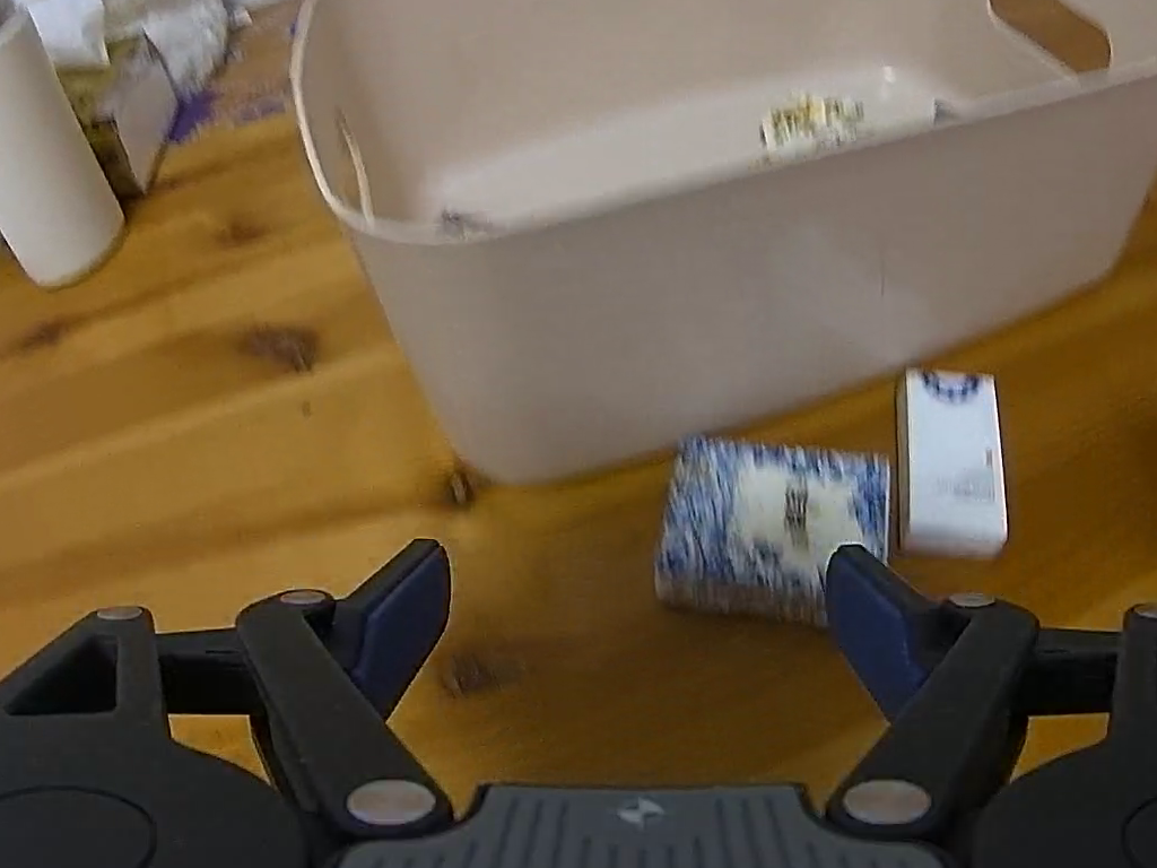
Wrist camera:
**Of the tissue box seen at column 755, row 517 and the large beige bin seen at column 529, row 104, which is physically wider?**
the large beige bin

**To get to the tissue box seen at column 755, row 517, must the large beige bin seen at column 529, row 104 move right or left in the picture?**
right

**In camera depth, does carrying the tissue box seen at column 755, row 517 to the large beige bin seen at column 529, row 104 take it farther from the lens or closer to the lens?**
farther

**in the photo, does the tissue box seen at column 755, row 517 have to go down or up to get to the large beige bin seen at column 529, row 104?**
up

